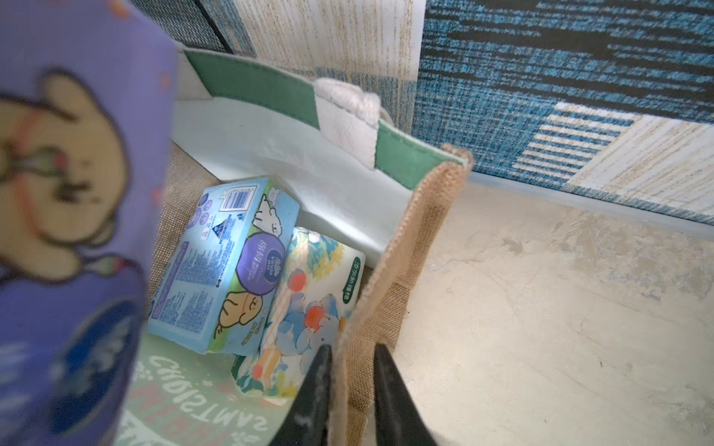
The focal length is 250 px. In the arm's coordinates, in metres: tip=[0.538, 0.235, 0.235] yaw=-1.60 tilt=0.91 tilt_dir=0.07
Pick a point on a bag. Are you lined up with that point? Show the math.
Bag: at (251, 119)
Going straight down, the gripper lands at: (377, 354)
Error right in the image ≈ -0.069 m
Error up in the image ≈ 0.128 m
Image right, in the arm's axes = (cos(yaw), sin(yaw)) = (cos(-1.60), sin(-1.60)) = (-0.029, -1.000)
Image up, in the arm's axes = (-sin(yaw), cos(yaw)) = (1.000, -0.029)
Move = error right × image right + error up × image up = -0.069 × (-0.029, -1.000) + 0.128 × (1.000, -0.029) = (0.130, 0.065) m
Goal = tip + move = (0.538, 0.235) + (0.130, 0.065) = (0.668, 0.300) m
Length of the move = √(0.130² + 0.065²) = 0.145 m
Lined up (within 0.02 m)? 0.145 ≥ 0.02, so no
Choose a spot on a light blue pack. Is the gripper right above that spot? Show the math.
Light blue pack: at (212, 301)
Going straight down, the gripper lands at: (377, 354)
Error right in the image ≈ -0.127 m
Error up in the image ≈ 0.035 m
Image right, in the arm's axes = (cos(yaw), sin(yaw)) = (cos(-1.60), sin(-1.60)) = (-0.029, -1.000)
Image up, in the arm's axes = (-sin(yaw), cos(yaw)) = (1.000, -0.029)
Move = error right × image right + error up × image up = -0.127 × (-0.029, -1.000) + 0.035 × (1.000, -0.029) = (0.039, 0.126) m
Goal = tip + move = (0.538, 0.235) + (0.039, 0.126) = (0.577, 0.361) m
Length of the move = √(0.039² + 0.126²) = 0.132 m
Lined up (within 0.02 m)? 0.132 ≥ 0.02, so no
